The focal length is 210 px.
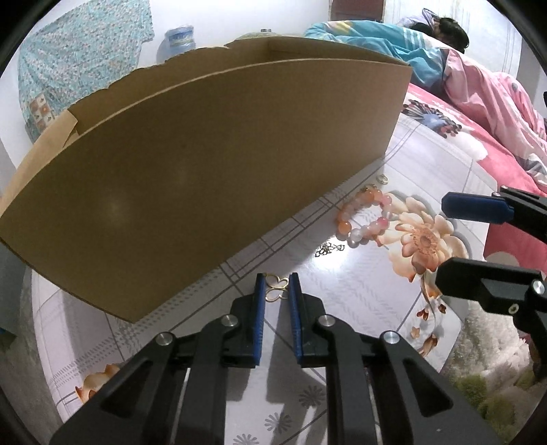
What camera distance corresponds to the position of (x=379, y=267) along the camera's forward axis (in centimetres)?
13.2

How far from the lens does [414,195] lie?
16.9 cm

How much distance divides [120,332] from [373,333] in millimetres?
168

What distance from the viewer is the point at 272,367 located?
0.10 meters

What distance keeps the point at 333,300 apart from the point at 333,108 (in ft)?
0.36

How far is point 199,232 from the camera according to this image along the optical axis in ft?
0.32

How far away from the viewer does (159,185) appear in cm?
6.5

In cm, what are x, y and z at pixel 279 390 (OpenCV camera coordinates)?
(0.2, 8.8, 9.3)

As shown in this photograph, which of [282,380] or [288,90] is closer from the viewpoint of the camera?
[288,90]

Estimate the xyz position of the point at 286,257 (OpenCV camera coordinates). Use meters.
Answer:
(0.008, 0.017, 0.138)

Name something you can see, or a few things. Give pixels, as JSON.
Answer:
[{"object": "small gold wire ornament", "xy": [276, 287]}]

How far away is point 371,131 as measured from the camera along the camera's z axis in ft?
0.47

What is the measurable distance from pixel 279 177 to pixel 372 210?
92mm

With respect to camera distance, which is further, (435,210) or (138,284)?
(435,210)

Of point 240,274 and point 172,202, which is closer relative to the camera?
point 172,202

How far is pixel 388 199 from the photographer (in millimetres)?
166

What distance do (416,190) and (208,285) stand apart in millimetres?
203

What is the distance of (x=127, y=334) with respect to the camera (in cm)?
10.5
